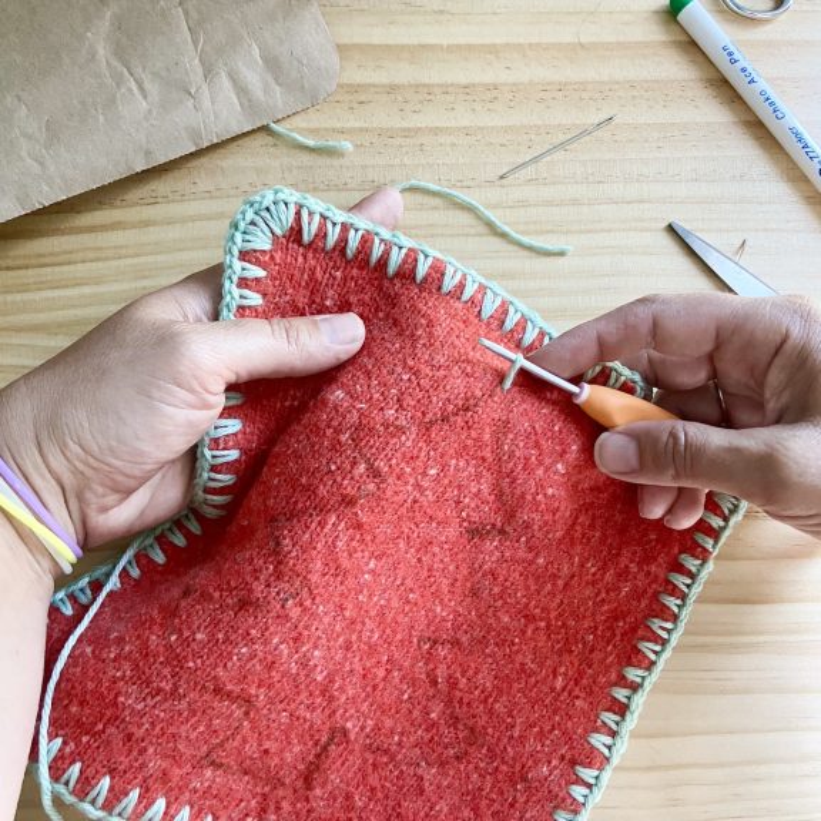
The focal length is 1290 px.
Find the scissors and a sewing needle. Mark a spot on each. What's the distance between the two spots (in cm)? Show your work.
Scissors: pixel (724, 265), depth ≈ 50.1 cm
Sewing needle: pixel (558, 147), depth ≈ 51.1 cm
Difference in the image plane ≈ 8.0 cm
Depth difference = 51.1 - 50.1 = 1.0 cm
Total distance = √(difference in the image plane² + depth difference²) = √(8.0² + 1.0²) = 8.1 cm
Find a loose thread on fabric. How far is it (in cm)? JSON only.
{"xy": [485, 217], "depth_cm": 50.3}
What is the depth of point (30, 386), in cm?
43.8
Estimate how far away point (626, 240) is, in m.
0.51
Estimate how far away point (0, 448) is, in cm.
43.5
